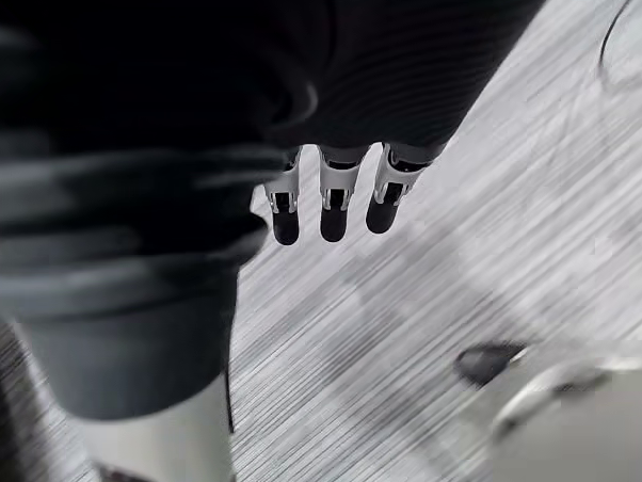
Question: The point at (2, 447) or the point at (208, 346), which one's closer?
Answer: point at (208, 346)

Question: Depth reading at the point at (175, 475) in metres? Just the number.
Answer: 0.064

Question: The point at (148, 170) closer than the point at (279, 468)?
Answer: yes

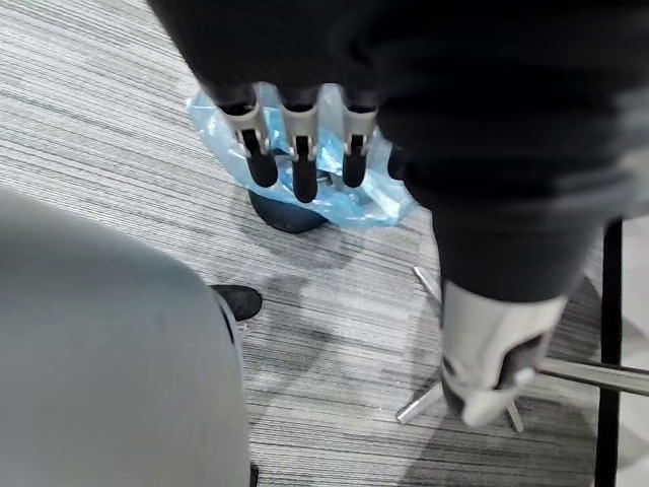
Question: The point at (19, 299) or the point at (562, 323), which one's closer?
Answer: point at (19, 299)

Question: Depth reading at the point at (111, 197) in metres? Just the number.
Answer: 0.495

